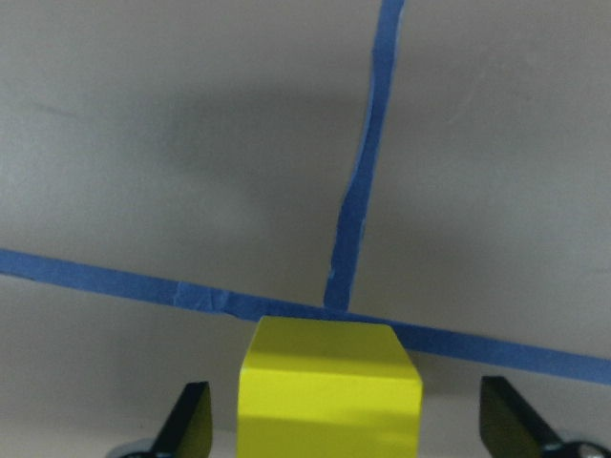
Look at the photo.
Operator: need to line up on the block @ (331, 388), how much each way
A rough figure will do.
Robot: 6 millimetres to the left, 17 millimetres up
